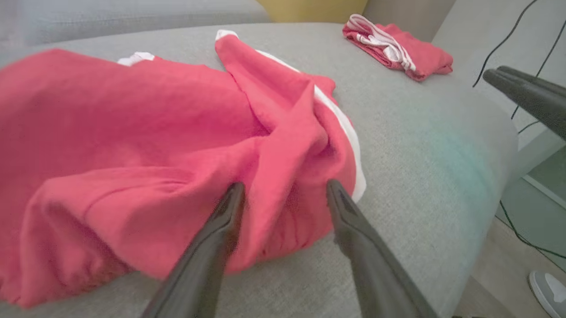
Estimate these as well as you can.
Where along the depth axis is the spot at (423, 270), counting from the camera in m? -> roughly 0.157 m
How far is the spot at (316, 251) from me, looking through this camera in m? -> roughly 0.140 m
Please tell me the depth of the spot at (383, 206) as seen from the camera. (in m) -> roughly 0.178 m
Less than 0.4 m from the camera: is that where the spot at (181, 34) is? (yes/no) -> yes
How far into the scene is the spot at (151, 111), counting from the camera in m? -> roughly 0.118 m
